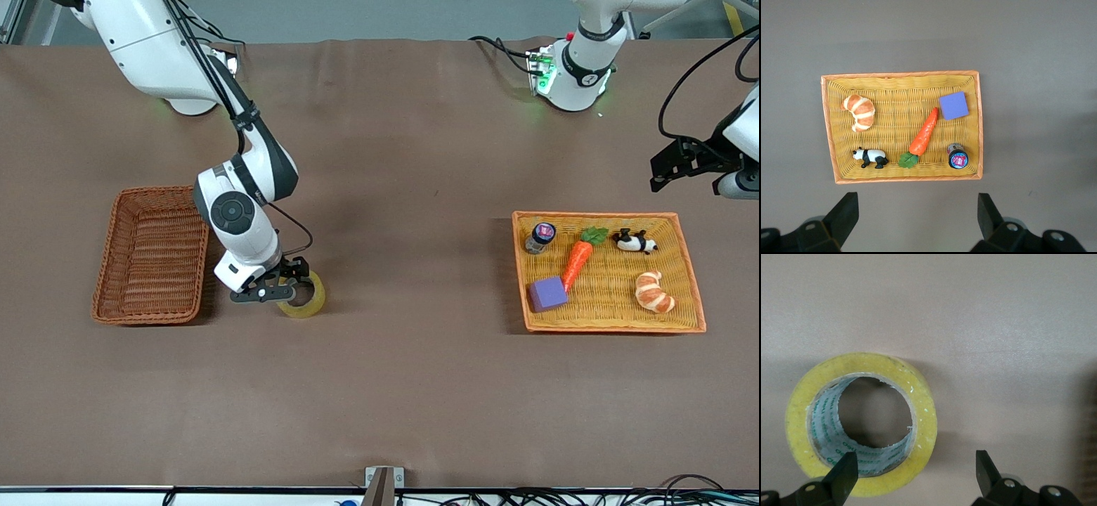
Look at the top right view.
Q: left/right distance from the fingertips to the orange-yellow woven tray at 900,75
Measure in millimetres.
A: 65 millimetres to the left
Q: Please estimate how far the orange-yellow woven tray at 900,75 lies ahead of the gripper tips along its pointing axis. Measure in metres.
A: Approximately 0.352 metres
